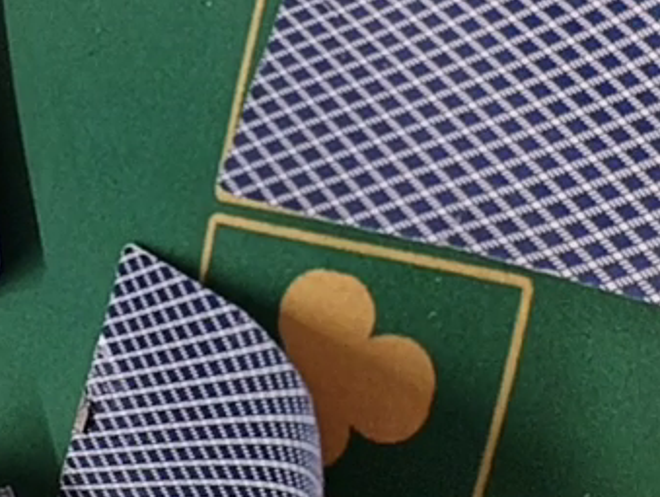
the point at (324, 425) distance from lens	10 cm
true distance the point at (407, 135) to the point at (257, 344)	4 cm
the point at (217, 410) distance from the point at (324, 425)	2 cm
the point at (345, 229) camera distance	10 cm
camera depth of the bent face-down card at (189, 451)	11 cm
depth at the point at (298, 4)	11 cm
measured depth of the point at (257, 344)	10 cm
